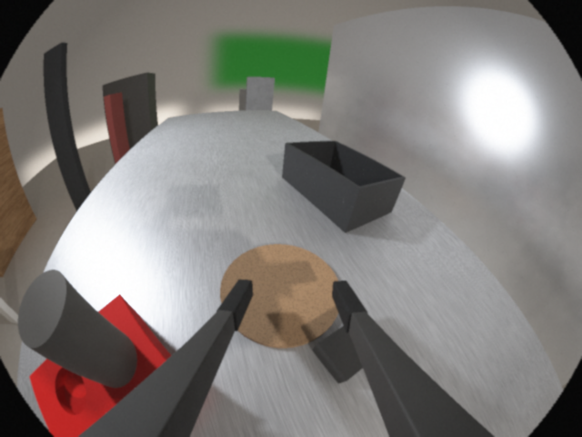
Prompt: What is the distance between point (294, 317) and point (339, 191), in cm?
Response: 12.3

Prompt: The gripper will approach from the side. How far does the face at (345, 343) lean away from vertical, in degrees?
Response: 90

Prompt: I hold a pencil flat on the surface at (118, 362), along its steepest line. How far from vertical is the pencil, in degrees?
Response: 0

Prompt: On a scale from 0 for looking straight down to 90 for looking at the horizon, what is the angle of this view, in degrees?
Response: 53

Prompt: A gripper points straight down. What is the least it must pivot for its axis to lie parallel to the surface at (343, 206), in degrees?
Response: 0

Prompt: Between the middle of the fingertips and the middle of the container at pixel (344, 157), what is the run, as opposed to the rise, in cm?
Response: 17.4

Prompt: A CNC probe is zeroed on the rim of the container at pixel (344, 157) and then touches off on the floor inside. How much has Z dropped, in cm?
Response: 4.9

